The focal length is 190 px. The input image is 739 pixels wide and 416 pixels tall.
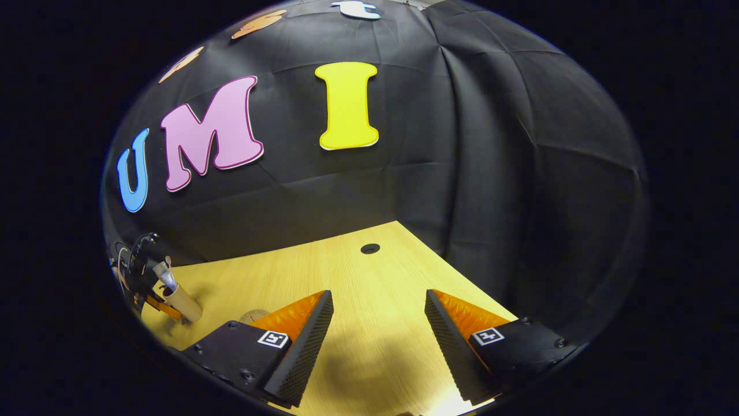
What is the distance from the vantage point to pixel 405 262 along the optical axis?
1.318 ft

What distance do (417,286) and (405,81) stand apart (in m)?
0.636

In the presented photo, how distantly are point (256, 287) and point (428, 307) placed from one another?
0.421 m

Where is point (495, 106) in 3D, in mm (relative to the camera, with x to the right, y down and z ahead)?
(353, -343, 349)

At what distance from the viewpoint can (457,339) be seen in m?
0.067

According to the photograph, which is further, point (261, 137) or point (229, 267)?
point (229, 267)

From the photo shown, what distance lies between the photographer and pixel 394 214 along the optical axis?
0.629m

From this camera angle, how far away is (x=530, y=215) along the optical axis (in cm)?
36.3

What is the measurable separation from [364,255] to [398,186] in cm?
26.8

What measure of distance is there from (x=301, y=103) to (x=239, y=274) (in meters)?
0.572

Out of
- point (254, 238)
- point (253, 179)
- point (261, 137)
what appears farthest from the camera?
point (254, 238)

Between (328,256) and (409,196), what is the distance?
1.100 ft

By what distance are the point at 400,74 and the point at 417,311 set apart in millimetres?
693

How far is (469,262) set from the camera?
21.40 inches

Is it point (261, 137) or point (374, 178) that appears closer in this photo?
point (261, 137)

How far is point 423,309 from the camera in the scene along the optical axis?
0.842ft

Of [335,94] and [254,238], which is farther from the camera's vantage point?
[254,238]

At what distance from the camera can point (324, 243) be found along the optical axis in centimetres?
55.5

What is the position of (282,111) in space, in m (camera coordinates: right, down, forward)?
(-0.234, -0.301, 0.375)

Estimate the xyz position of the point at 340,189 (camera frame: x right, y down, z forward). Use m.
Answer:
(-0.089, -0.079, 0.529)

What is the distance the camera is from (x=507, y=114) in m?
0.333

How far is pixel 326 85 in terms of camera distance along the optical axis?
37.7cm

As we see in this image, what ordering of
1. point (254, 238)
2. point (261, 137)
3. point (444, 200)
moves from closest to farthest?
point (261, 137), point (254, 238), point (444, 200)
